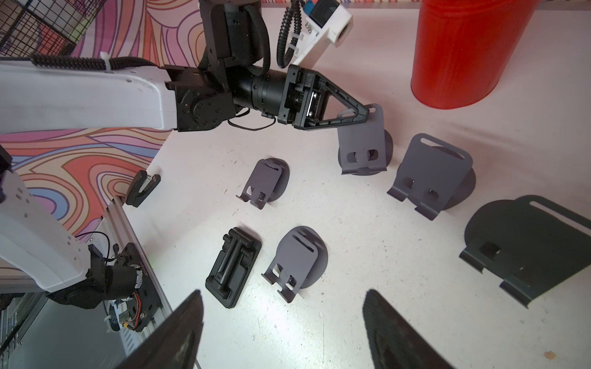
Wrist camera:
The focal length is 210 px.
### Tell me how much farther the gripper must advance to line up with the grey sheet-metal phone stand at (436,177). Give it in cm.
14.9 cm

### How should I move — left/right, up/down — so the gripper aims at the red cup (cm)?
18.7 cm right, 12.3 cm up

### The red cup — how far ahead of the fingertips along the approach axis (cm)?
19.5 cm

### Horizontally speaking, is the grey sheet-metal phone stand at (436,177) right of the tool tip?
yes

